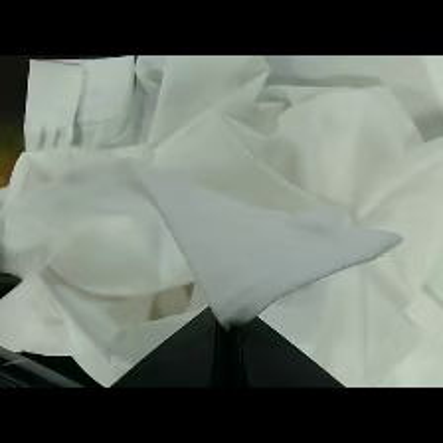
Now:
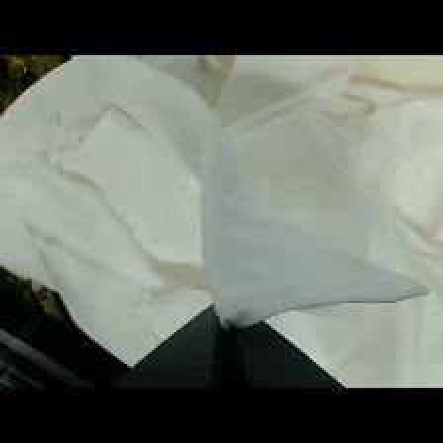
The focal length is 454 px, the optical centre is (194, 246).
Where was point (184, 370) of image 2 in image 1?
on the gripper
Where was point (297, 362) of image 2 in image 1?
on the gripper
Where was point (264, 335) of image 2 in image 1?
on the gripper
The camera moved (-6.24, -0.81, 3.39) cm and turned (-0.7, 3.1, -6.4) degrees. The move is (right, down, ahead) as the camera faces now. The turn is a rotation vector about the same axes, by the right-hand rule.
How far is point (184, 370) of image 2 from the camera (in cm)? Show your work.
Match in image 1: it moves with the camera, so can't triangulate
Depth ≈ 11.1 cm
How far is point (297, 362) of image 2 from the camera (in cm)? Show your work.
Match in image 1: it moves with the camera, so can't triangulate
Depth ≈ 11.7 cm
